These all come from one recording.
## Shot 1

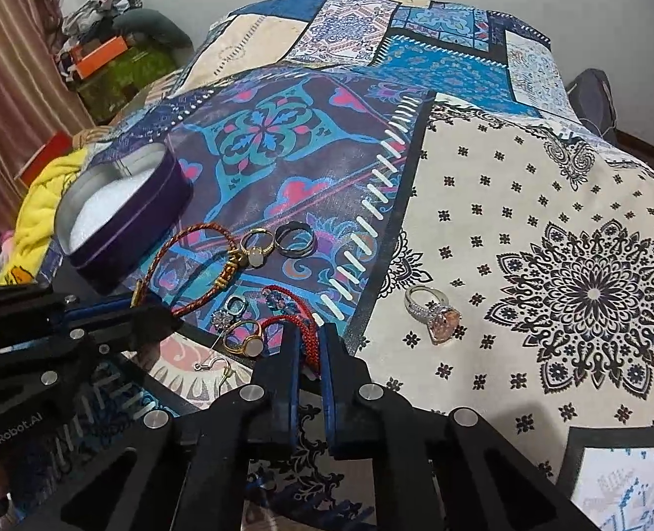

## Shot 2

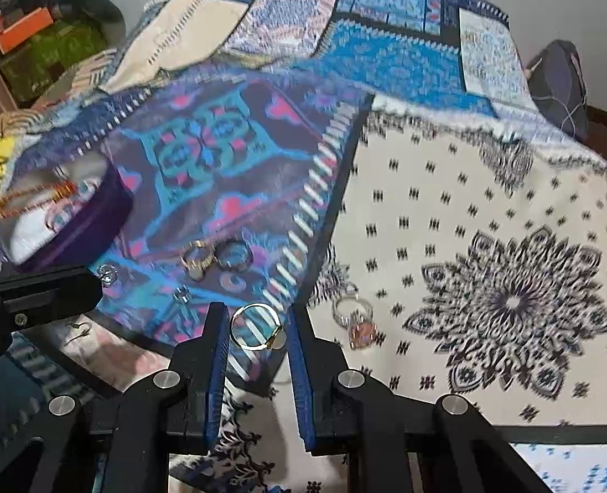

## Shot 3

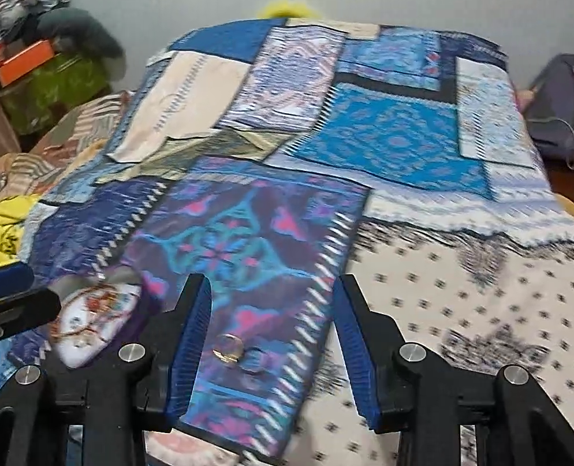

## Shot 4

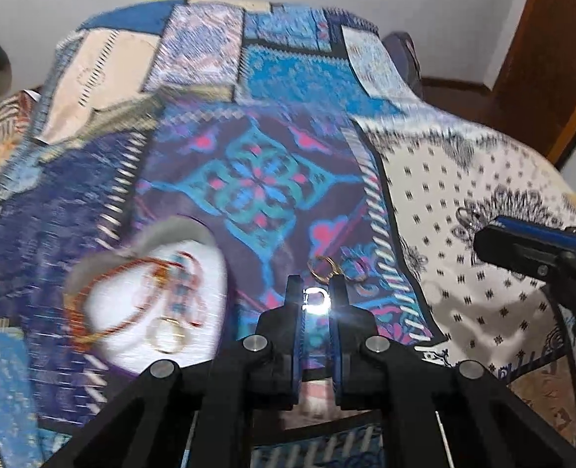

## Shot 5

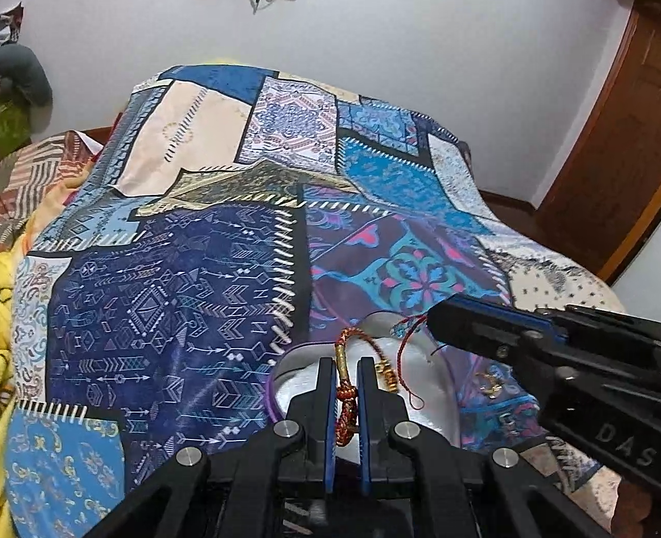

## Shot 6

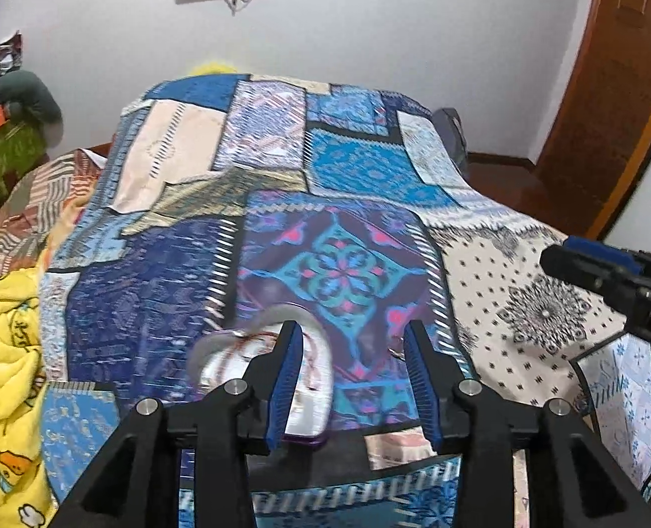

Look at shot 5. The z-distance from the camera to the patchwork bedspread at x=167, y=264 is 200 mm.
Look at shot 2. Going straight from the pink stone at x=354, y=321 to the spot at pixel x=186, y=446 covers 117 mm.
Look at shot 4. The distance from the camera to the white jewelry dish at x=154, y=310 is 144 mm.
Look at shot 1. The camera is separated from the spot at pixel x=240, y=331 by 131 mm.
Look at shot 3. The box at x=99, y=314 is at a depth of 243 mm.
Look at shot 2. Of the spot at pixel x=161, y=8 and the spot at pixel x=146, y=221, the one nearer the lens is the spot at pixel x=146, y=221.
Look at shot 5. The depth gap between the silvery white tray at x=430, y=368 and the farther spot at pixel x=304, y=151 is 361 mm.
